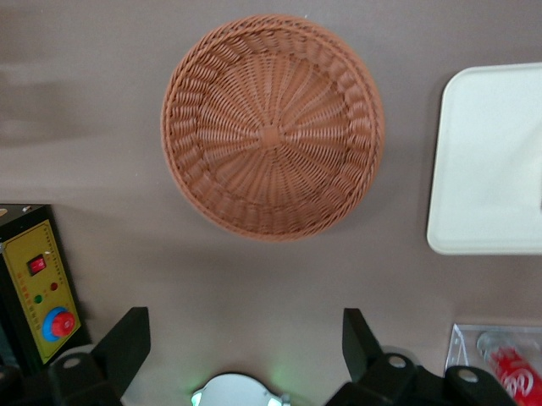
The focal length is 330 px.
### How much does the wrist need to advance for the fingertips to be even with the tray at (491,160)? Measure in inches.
12.0 inches

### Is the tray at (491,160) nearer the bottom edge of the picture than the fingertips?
no

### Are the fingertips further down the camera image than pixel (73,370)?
no

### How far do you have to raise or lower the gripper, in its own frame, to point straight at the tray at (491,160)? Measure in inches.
2.7 inches up

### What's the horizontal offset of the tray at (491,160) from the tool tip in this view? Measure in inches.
12.5 inches to the right

